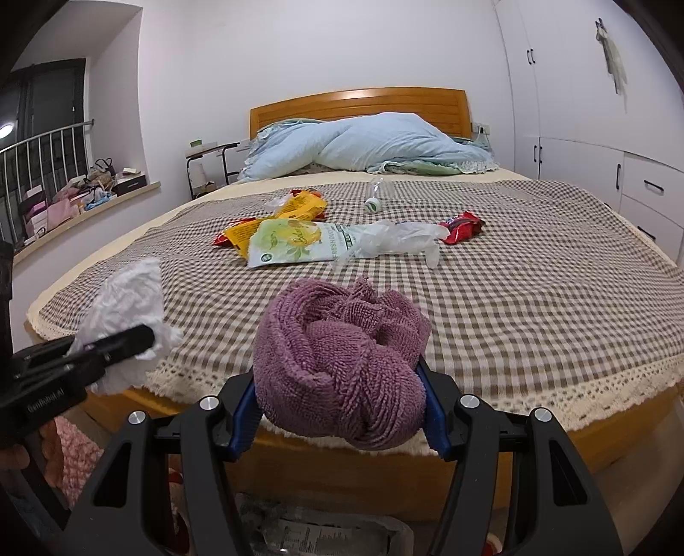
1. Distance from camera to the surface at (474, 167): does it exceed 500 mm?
Yes
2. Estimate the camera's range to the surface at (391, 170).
It's 1052 mm away.
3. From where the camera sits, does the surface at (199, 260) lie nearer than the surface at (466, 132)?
Yes
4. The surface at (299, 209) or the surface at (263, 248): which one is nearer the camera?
The closer one is the surface at (263, 248).
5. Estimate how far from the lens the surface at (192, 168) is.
About 1702 mm.
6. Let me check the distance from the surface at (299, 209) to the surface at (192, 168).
Straight line: 1835 mm.
